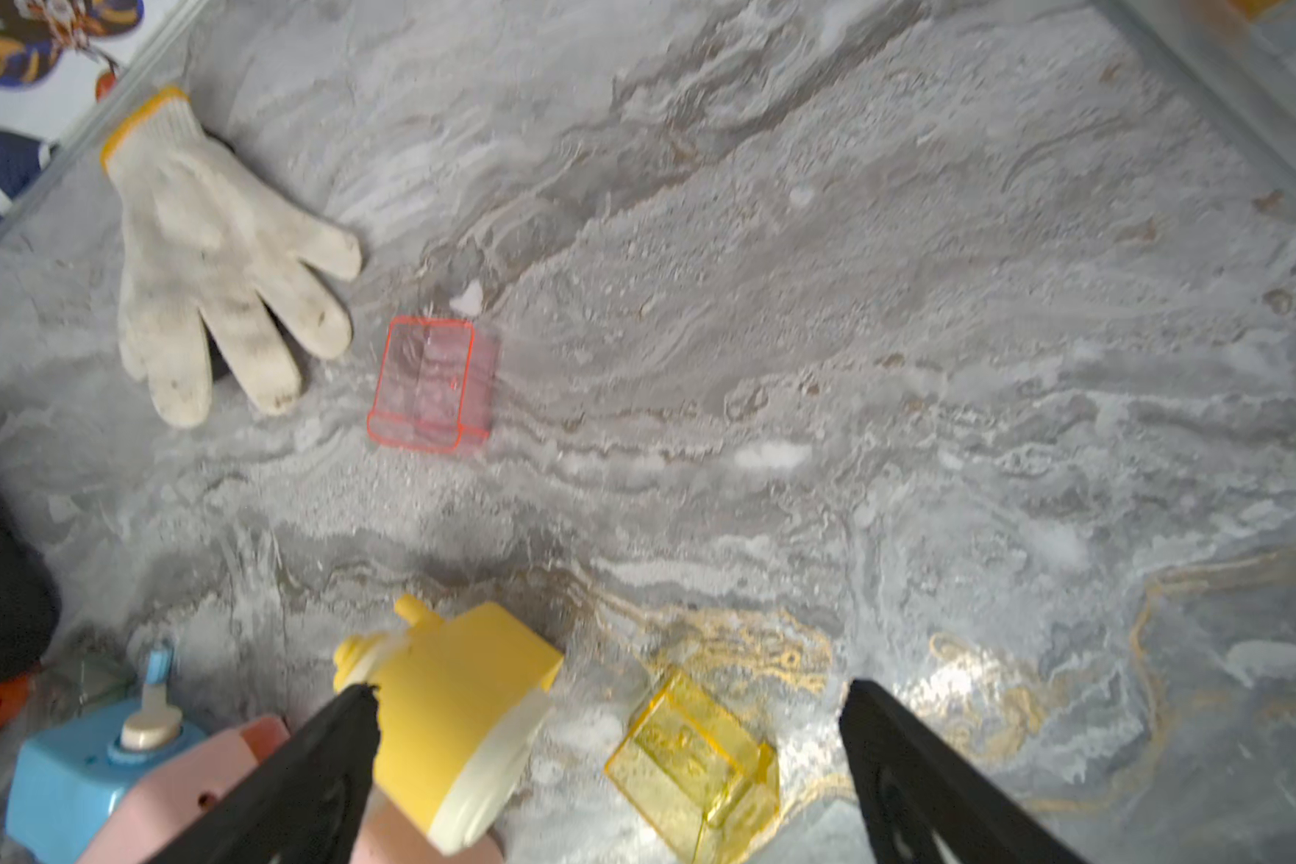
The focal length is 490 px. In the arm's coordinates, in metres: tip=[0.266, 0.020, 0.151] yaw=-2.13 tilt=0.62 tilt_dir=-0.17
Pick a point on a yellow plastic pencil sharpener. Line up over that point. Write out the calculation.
Yellow plastic pencil sharpener: pixel (457, 709)
Where the gripper would land: (699, 580)
Gap right in the image ≈ -0.083 m
Gap up in the image ≈ -0.038 m
Image right, in the arm's axes = (cos(yaw), sin(yaw)) = (cos(-2.13), sin(-2.13)) = (-0.531, -0.848)
Image up, in the arm's axes = (-sin(yaw), cos(yaw)) = (0.848, -0.531)
Move = gap right × image right + gap up × image up = -0.083 × (-0.531, -0.848) + (-0.038) × (0.848, -0.531) = (0.012, 0.091) m
New position = tip + move = (0.266, 0.020) + (0.012, 0.091) = (0.278, 0.111) m
Length of the move = √(0.012² + 0.091²) = 0.092 m
Already lined up (within 0.02 m)? 0.092 ≥ 0.02, so no
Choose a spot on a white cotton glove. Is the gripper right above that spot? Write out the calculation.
White cotton glove: pixel (223, 266)
Where the gripper would land: (699, 580)
Gap right in the image ≈ -0.282 m
Gap up in the image ≈ 0.162 m
Image right, in the arm's axes = (cos(yaw), sin(yaw)) = (cos(-2.13), sin(-2.13)) = (-0.531, -0.848)
Image up, in the arm's axes = (-sin(yaw), cos(yaw)) = (0.848, -0.531)
Move = gap right × image right + gap up × image up = -0.282 × (-0.531, -0.848) + 0.162 × (0.848, -0.531) = (0.287, 0.153) m
New position = tip + move = (0.266, 0.020) + (0.287, 0.153) = (0.553, 0.173) m
Length of the move = √(0.287² + 0.153²) = 0.325 m
Lined up (within 0.02 m)? 0.325 ≥ 0.02, so no
